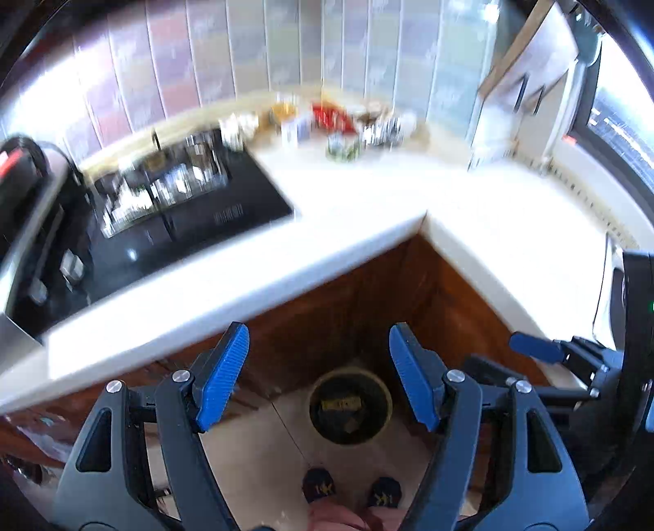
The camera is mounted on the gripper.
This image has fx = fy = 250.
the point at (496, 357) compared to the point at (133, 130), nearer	The point at (496, 357).
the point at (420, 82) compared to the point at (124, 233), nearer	The point at (124, 233).
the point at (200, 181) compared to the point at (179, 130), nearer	The point at (200, 181).
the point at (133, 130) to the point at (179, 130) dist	0.156 m.
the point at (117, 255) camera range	0.286 m.
